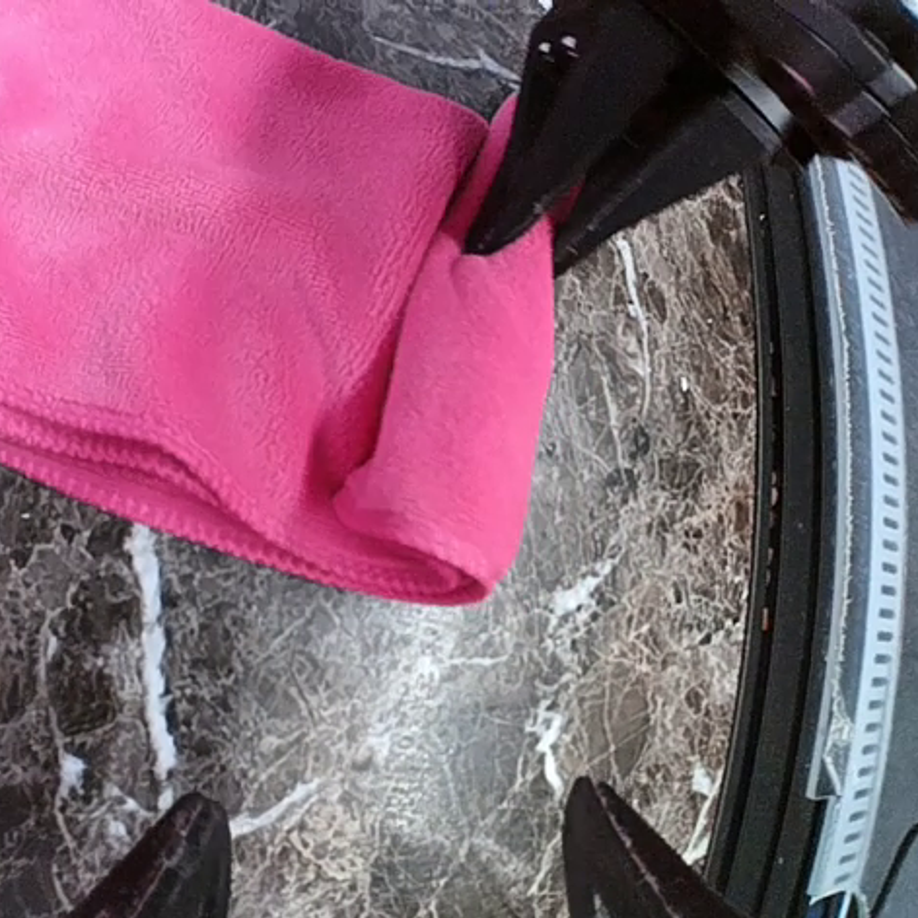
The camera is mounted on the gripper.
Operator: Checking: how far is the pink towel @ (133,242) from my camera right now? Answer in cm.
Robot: 15.3
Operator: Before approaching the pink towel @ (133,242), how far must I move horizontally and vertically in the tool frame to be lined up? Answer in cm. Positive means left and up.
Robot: (+6.6, +7.7)
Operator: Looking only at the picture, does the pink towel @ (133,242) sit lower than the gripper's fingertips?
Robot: no
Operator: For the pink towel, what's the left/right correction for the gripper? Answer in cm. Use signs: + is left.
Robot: +6.6
